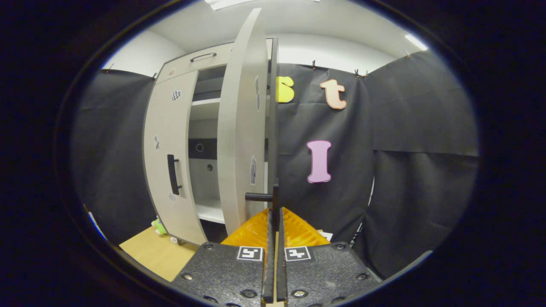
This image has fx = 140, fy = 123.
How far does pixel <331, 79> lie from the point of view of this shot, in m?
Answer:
Pixel <331, 79> sits about 0.798 m away.
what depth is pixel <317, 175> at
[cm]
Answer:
84.8 cm, roughly.
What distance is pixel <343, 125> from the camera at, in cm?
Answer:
Somewhere near 80.6 cm.
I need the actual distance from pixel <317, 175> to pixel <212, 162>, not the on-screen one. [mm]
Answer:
Around 647 mm, point to point.
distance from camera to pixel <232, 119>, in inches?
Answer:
About 3.9 in.
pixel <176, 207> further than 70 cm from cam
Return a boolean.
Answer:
False
